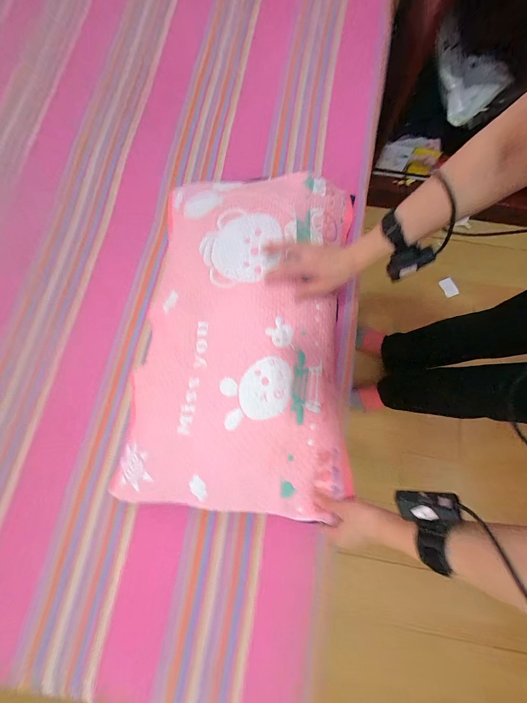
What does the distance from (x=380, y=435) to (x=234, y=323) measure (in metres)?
0.880

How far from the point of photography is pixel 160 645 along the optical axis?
57.4cm

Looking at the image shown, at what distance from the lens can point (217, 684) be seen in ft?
1.879

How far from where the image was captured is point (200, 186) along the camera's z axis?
24.67 inches

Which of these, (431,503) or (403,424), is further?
(403,424)

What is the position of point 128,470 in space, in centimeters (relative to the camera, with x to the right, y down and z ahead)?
(-26.2, 23.0, 49.1)

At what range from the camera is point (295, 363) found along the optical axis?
46.4cm

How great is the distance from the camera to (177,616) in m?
0.619

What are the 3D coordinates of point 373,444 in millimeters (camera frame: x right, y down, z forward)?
(451, 383, 1043)

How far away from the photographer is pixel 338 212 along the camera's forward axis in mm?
574

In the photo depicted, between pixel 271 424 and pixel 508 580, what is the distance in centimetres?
32.2

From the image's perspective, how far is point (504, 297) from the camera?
46.57 inches

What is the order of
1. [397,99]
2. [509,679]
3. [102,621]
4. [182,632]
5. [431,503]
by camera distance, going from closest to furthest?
[431,503]
[102,621]
[182,632]
[397,99]
[509,679]

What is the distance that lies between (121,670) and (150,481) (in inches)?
16.52

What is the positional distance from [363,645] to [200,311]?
68.71 inches

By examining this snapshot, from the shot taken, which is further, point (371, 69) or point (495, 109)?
point (371, 69)

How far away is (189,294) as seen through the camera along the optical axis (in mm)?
518

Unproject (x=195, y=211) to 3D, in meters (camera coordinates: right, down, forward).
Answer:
(-0.158, -0.323, 0.585)

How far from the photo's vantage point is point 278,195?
22.16 inches

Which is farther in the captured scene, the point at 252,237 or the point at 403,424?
the point at 403,424

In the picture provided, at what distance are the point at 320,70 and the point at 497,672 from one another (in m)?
2.491

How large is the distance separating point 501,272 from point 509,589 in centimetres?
135.6

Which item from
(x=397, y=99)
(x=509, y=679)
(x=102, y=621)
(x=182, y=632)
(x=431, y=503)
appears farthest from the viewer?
(x=509, y=679)
